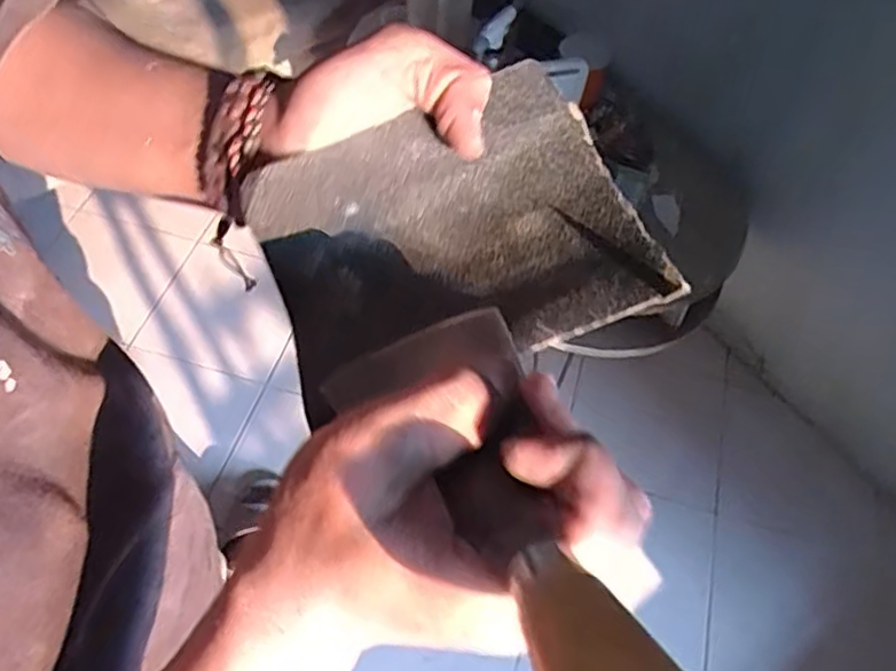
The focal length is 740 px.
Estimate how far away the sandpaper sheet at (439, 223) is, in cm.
28.6
